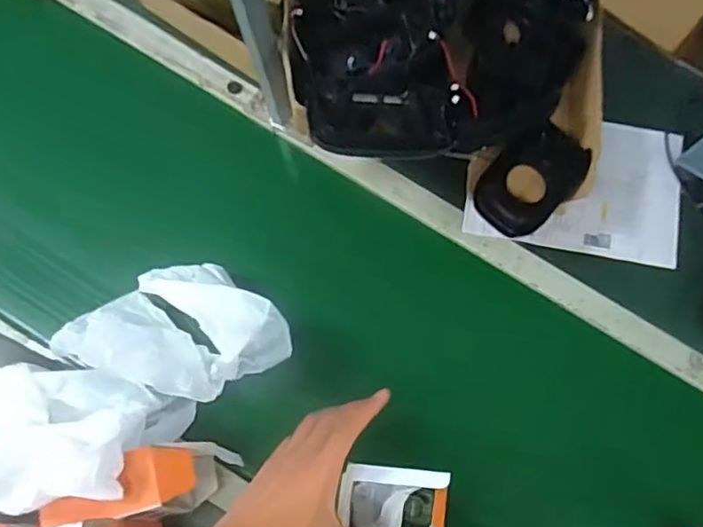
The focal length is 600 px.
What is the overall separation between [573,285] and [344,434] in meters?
0.408

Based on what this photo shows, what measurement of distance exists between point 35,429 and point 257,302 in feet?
0.773

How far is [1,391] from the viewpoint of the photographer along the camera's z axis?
0.651 meters

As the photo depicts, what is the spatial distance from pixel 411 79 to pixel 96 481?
20.91 inches

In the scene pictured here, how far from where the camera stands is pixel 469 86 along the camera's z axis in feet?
2.469

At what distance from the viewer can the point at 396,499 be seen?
1.852 ft

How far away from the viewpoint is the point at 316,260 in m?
0.941

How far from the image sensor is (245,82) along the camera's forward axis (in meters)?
0.926

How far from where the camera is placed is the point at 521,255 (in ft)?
2.578

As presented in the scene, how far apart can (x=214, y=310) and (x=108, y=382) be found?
0.429 ft

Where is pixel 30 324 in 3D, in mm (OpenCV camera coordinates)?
(-382, 84, 813)

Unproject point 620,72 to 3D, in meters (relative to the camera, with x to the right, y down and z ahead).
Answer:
(0.397, -0.276, 0.875)

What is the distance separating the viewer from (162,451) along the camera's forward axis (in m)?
0.629

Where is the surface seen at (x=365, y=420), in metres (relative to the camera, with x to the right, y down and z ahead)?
(0.013, 0.137, 0.507)

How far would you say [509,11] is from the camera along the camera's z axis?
0.788 metres

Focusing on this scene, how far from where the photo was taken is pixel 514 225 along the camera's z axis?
0.719 m

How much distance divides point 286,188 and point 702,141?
1.958 feet

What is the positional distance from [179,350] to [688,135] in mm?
737
